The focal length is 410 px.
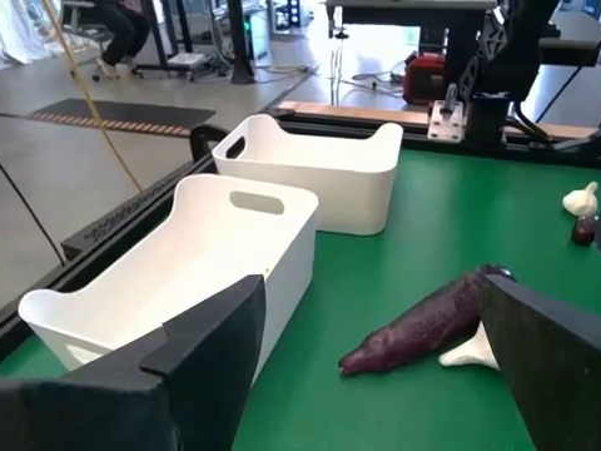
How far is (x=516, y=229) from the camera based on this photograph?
1.409ft

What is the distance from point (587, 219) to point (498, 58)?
0.753 feet

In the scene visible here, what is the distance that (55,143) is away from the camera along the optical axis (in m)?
3.005

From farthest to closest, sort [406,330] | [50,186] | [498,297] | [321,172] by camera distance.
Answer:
[50,186] > [321,172] > [406,330] > [498,297]

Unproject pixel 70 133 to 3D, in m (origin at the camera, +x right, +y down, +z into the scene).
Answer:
(-1.683, -0.678, 3.147)

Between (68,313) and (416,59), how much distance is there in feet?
10.283

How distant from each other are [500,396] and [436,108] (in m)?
0.539

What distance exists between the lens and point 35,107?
365.6 cm

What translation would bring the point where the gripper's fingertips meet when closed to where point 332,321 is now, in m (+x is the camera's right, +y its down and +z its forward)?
(0.007, 0.061, 0.235)

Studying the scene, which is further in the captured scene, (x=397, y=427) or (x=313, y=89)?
(x=313, y=89)

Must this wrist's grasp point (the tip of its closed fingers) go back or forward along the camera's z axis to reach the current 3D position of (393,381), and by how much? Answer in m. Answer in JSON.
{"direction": "forward", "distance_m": 0.183}

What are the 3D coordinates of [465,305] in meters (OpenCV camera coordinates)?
(0.126, 0.061, 0.299)

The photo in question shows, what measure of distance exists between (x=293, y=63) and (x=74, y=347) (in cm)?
438.9

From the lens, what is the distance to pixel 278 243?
392 mm

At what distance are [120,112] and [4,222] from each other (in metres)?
1.558

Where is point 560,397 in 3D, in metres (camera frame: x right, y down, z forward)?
(0.048, 0.032, 0.070)

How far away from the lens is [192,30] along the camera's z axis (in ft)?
15.111

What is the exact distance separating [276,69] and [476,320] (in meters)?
4.249

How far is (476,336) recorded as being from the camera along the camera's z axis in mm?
282

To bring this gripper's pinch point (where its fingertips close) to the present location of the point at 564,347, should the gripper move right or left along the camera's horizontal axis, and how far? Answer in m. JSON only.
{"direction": "right", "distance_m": 0.028}

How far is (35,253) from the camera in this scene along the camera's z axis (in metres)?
1.957

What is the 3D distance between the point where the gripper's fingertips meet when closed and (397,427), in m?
0.198

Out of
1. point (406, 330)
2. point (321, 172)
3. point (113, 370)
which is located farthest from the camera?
point (321, 172)

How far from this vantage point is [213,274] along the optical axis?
392 mm

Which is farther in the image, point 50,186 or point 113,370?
point 50,186

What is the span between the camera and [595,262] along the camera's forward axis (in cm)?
37.8
